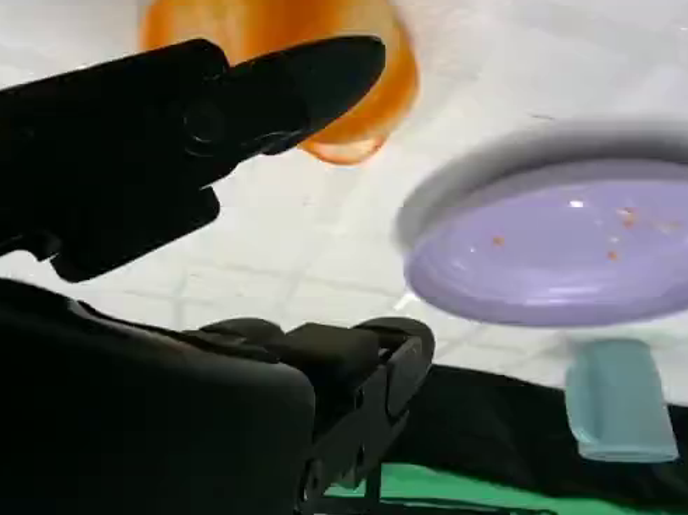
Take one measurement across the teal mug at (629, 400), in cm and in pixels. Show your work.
Physical span ~ 8.5 cm
Endpoints: (568, 415), (663, 393)
Apparent span = sqrt((663 - 568)**2 + (415 - 393)**2) = 98 px
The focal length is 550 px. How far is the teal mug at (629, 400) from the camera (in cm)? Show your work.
Depth = focal length * physical span / apparent span = 550 * 8.5 / 98 = 47.7 cm
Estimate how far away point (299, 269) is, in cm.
39.5
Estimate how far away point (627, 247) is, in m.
0.325
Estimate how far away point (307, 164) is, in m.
0.278
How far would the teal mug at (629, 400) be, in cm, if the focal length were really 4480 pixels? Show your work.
Depth = focal length * physical span / apparent span = 4480 * 8.5 / 98 = 388.6 cm
